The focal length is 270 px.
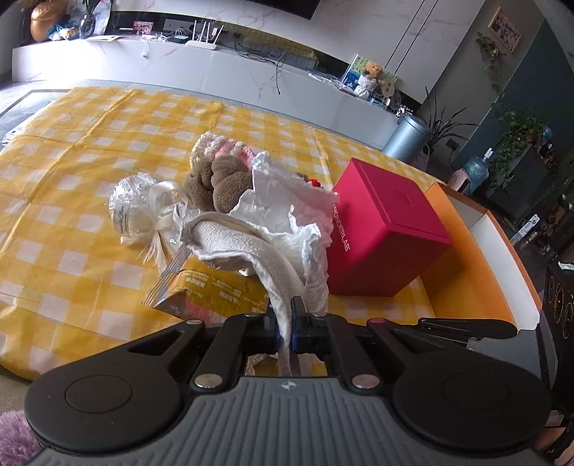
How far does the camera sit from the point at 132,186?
234 mm

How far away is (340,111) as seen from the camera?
169.8 centimetres

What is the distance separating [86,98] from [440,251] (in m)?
0.696

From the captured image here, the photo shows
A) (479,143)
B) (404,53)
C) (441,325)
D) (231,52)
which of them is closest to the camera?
(441,325)

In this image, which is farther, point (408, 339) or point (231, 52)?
point (231, 52)

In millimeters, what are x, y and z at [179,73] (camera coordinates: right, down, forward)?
(-683, -1046, 1352)

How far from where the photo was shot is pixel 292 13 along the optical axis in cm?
124.7

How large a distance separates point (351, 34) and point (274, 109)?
81.3 centimetres

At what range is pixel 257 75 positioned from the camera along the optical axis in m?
1.454

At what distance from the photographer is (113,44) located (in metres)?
1.069

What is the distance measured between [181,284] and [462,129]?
111.45 inches

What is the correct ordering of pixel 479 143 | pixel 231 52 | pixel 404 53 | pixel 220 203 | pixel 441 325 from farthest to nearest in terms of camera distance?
1. pixel 479 143
2. pixel 404 53
3. pixel 231 52
4. pixel 220 203
5. pixel 441 325

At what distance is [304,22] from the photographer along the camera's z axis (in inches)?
53.78

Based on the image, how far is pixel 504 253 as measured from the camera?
42.0 cm

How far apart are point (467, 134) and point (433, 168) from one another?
60.6 cm

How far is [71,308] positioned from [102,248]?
0.074 metres

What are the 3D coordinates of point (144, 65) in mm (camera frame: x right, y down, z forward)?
(-911, -1106, 1245)

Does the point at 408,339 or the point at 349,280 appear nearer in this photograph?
the point at 408,339

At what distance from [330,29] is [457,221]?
1.785 m

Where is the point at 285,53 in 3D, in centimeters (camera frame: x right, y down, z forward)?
(-1.9, -131.8, 156.8)

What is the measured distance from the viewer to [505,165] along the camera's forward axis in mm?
2093

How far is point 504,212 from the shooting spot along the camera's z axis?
8.742 ft
